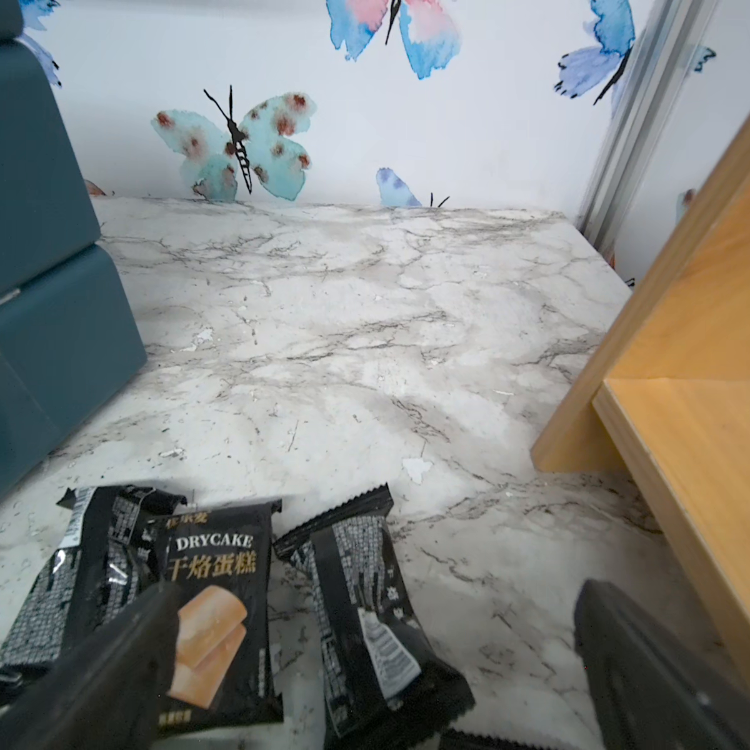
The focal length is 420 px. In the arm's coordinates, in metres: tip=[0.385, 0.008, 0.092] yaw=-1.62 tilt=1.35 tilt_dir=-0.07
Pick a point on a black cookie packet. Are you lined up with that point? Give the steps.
Black cookie packet: pixel (214, 545)
Going straight down, the gripper lands at: (358, 704)
Gap right in the image ≈ -0.058 m
Gap up in the image ≈ 0.043 m
Image right, in the arm's axes = (cos(yaw), sin(yaw)) = (cos(-1.62), sin(-1.62)) = (-0.049, -0.999)
Image up, in the arm's axes = (-sin(yaw), cos(yaw)) = (0.999, -0.049)
Move = gap right × image right + gap up × image up = -0.058 × (-0.049, -0.999) + 0.043 × (0.999, -0.049) = (0.046, 0.056) m
Goal = tip + move = (0.385, 0.008) + (0.046, 0.056) = (0.431, 0.064) m
Distance to move = √(0.046² + 0.056²) = 0.072 m
Lined up (within 0.02 m)? 0.072 ≥ 0.02, so no
